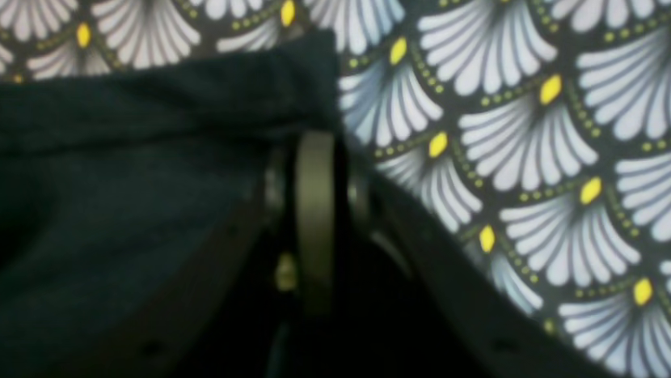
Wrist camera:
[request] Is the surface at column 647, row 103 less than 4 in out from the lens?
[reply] no
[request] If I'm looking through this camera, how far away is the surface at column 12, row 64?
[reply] 162 mm
